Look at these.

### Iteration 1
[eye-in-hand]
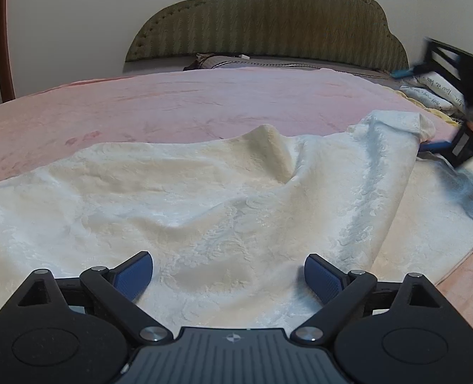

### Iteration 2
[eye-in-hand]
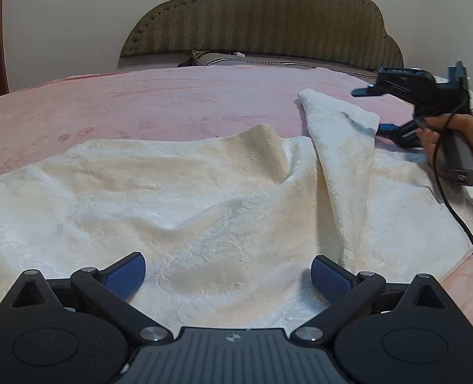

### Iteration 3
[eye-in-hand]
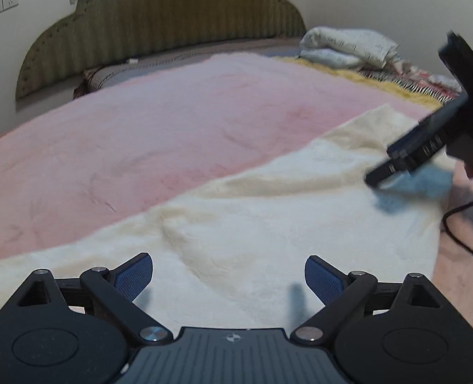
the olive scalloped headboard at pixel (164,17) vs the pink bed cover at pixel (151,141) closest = pink bed cover
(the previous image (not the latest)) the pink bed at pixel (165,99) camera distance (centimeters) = 42.3
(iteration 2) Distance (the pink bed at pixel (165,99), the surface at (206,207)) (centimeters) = 29.2
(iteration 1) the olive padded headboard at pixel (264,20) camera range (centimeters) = 130.1
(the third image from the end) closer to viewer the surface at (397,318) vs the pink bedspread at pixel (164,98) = surface at (397,318)
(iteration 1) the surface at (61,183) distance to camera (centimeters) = 21.0
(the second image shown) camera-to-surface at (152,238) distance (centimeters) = 17.3
